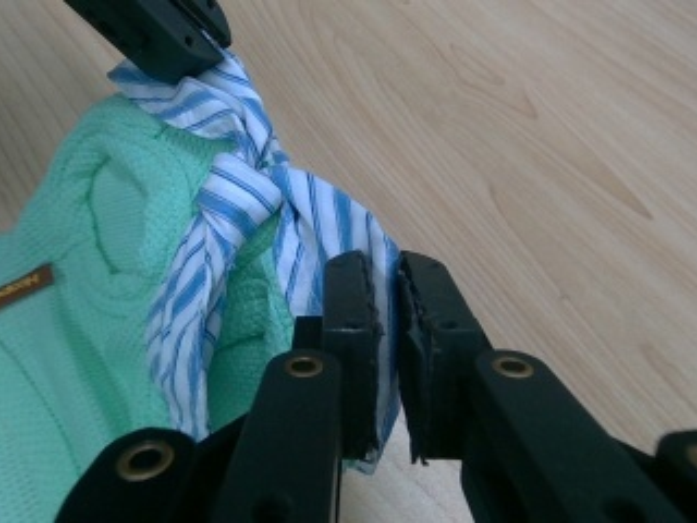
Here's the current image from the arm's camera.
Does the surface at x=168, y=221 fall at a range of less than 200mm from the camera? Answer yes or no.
yes
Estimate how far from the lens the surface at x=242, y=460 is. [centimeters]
It's about 5.2cm away.
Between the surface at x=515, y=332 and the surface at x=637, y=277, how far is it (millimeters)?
approx 63mm
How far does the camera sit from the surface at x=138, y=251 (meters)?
About 0.139m.
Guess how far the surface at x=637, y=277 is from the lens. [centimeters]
The depth is 20.3cm.
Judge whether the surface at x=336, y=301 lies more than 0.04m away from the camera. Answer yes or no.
yes
